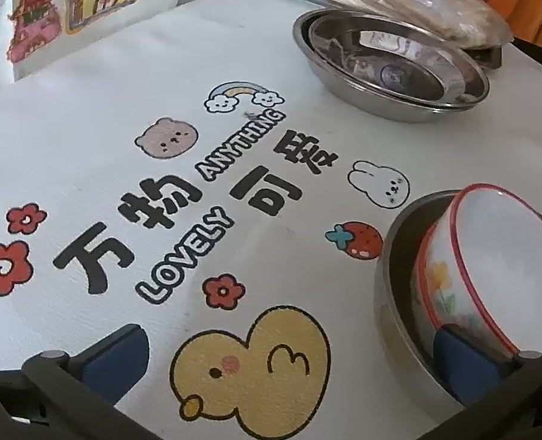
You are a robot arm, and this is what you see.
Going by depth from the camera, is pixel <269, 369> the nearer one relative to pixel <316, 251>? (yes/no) Yes.
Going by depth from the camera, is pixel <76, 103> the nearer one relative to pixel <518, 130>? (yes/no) Yes.
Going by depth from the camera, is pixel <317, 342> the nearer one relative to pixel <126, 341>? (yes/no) No.
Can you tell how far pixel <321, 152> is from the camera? 28.2 cm.
